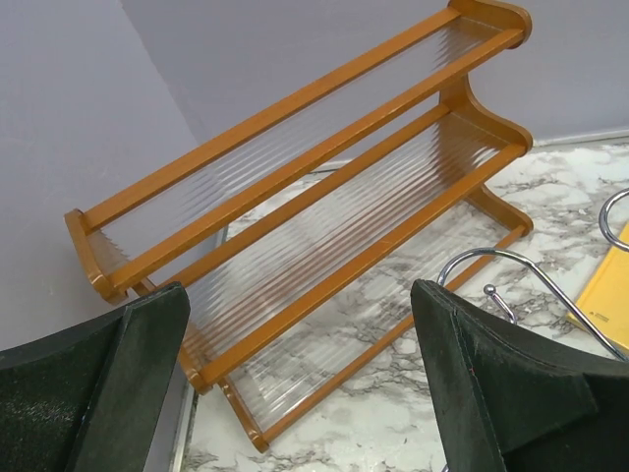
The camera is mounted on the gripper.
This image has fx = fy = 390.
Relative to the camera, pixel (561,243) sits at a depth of 22.6 inches.
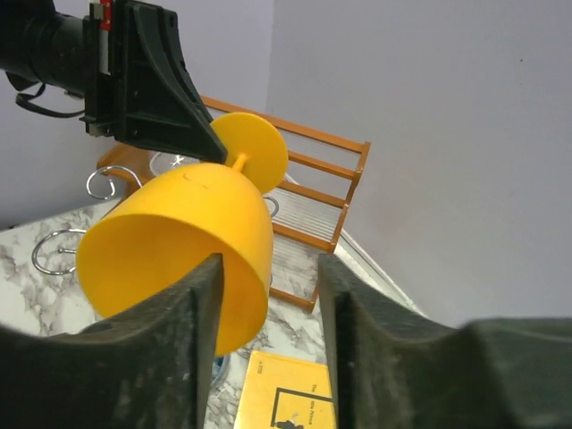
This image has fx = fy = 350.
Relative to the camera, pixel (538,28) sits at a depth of 17.5 inches.
